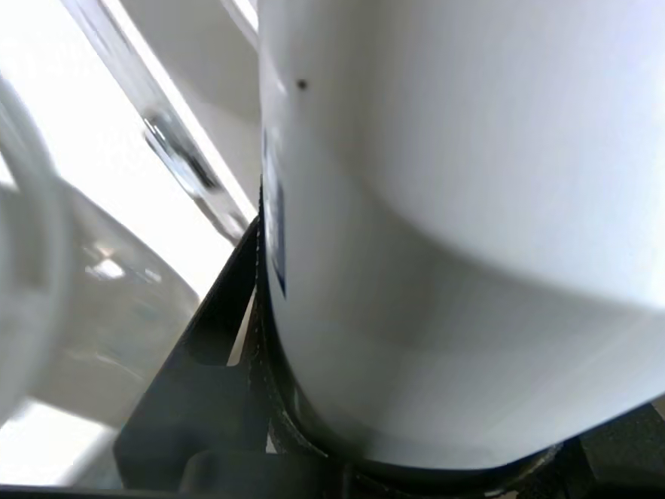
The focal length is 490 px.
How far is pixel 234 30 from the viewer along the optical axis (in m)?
0.248

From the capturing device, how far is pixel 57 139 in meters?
0.290

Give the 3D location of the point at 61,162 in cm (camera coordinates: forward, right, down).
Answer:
(30.2, -16.8, -5.4)

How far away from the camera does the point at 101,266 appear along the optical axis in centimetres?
32.0

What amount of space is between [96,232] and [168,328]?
0.281ft

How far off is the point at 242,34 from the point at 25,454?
0.874 ft

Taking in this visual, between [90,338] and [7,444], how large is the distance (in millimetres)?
72

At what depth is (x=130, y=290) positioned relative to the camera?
1.091 ft

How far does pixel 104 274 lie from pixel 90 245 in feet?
0.069

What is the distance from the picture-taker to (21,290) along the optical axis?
318 mm

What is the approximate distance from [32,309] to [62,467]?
0.326 feet

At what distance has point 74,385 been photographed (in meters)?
0.303

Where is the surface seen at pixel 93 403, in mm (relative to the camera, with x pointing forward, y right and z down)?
(312, -155, 99)

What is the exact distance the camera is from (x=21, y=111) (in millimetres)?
278

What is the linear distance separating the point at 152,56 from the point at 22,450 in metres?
0.238

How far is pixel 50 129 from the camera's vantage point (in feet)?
0.936

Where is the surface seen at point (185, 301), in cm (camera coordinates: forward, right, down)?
(36.9, -11.2, 3.9)

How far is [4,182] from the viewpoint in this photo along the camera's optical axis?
0.307 m
